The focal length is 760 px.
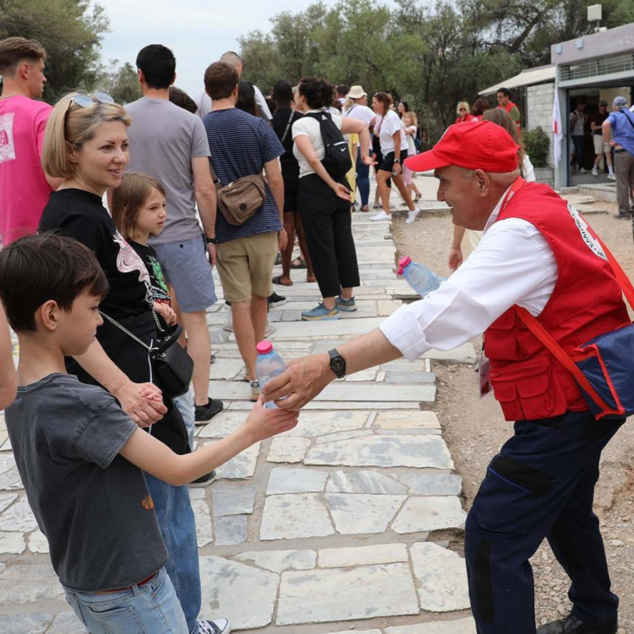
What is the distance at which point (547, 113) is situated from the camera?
65.8 ft

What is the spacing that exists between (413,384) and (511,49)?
4480 centimetres

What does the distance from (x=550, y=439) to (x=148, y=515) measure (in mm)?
1209

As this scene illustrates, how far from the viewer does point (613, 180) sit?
59.0 feet

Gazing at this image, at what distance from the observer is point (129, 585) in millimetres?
1956

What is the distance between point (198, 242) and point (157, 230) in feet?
4.44

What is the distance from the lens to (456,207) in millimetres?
2652

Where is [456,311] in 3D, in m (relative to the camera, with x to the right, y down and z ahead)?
(0.41, -0.02, 2.22)

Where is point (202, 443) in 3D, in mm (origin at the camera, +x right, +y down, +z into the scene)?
(-720, 791, 4738)

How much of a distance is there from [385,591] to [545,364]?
58.3 inches

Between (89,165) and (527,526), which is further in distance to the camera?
(89,165)

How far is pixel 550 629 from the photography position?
291 centimetres

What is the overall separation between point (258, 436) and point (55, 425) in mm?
547

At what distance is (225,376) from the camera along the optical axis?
6.00 metres

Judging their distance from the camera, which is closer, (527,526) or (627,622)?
(527,526)

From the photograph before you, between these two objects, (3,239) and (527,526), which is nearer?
(527,526)

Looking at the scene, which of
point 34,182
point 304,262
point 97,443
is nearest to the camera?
point 97,443

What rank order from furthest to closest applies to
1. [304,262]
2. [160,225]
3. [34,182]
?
[304,262], [34,182], [160,225]

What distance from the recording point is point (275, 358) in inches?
100

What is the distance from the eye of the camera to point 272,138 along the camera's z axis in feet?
18.6

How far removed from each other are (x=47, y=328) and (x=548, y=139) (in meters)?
19.4

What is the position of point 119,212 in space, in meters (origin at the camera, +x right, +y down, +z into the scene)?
(-0.91, -0.48, 3.45)

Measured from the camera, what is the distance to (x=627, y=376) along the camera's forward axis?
7.34 feet
